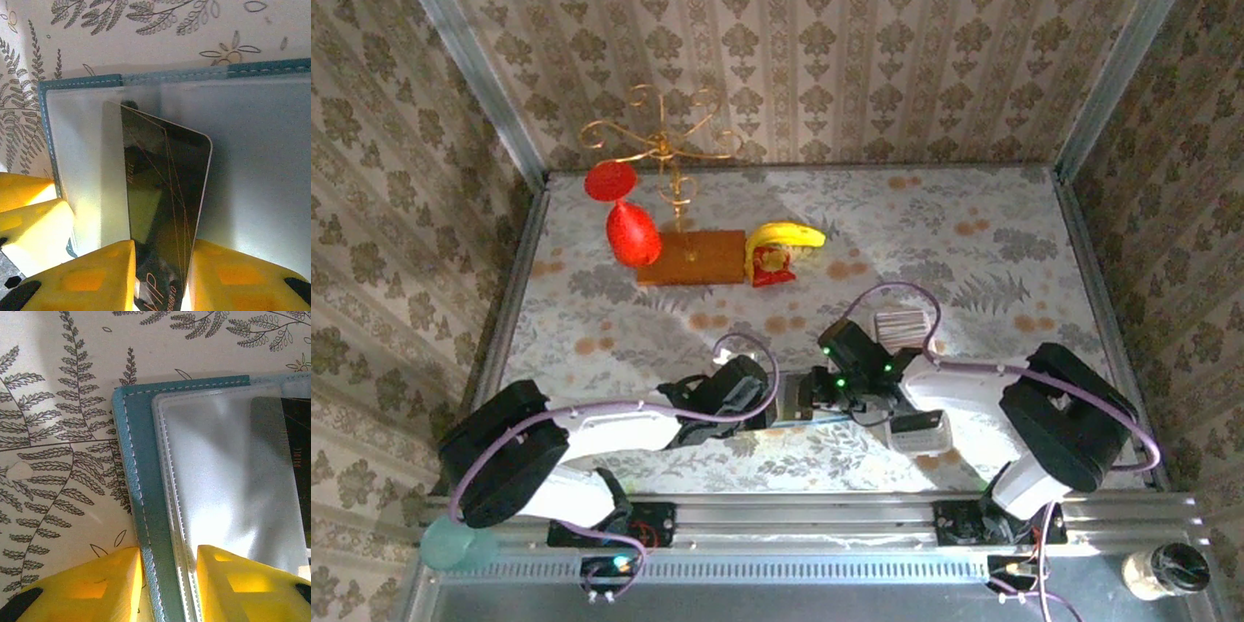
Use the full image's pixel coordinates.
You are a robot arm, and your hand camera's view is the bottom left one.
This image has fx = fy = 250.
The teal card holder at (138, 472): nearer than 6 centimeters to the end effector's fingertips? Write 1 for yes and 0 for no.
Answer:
1
